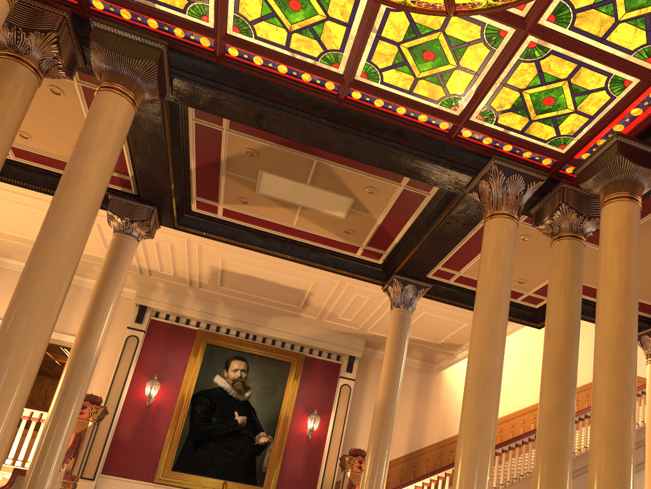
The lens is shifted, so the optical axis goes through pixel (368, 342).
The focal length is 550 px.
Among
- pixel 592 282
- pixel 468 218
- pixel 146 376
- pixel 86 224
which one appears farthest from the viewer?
pixel 146 376

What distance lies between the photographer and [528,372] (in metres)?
15.1

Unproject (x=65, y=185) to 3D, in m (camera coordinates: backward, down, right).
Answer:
(-4.59, -1.31, -2.54)

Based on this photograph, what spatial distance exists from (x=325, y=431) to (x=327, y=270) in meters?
5.02

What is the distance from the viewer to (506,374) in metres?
14.9

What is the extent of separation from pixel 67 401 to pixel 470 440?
5181 mm

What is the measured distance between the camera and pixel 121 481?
1142 cm

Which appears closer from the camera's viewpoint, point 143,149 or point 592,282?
point 143,149

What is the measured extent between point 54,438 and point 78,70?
425 cm

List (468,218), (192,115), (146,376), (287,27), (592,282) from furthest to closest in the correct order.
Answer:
(146,376), (592,282), (468,218), (192,115), (287,27)

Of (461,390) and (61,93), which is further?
(461,390)

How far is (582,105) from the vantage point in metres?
5.29

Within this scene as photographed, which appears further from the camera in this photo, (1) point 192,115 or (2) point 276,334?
(2) point 276,334

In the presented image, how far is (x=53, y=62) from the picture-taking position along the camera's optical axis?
4971 mm

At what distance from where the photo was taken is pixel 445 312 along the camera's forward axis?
10949mm

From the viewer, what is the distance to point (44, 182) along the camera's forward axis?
8.09 m

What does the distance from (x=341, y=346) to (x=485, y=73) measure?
8568mm

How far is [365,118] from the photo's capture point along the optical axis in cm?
583

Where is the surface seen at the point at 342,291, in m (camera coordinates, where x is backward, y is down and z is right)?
(-10.76, -1.00, -0.52)

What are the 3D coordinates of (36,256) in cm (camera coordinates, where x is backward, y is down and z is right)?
(-438, -69, -265)

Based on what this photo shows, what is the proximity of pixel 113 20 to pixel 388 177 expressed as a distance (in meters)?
3.30

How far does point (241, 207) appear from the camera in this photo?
8184mm

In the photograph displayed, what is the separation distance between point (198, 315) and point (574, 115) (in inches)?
362
